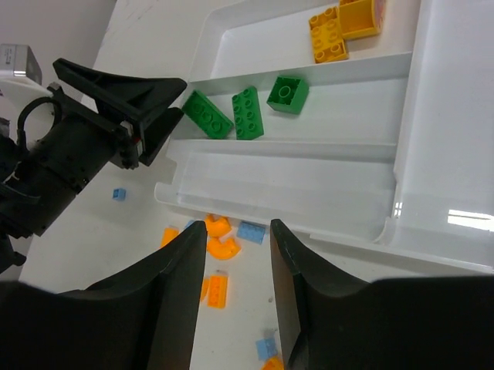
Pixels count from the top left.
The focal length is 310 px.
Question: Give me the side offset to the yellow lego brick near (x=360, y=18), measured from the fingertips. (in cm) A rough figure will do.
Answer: right 11 cm

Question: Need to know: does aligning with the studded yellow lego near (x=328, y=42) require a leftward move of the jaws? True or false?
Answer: false

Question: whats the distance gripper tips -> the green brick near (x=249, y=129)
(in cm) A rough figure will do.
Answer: 21 cm

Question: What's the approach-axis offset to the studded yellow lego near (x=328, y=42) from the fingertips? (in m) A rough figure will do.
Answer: 0.22 m

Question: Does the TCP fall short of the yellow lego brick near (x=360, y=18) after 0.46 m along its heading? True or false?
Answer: false

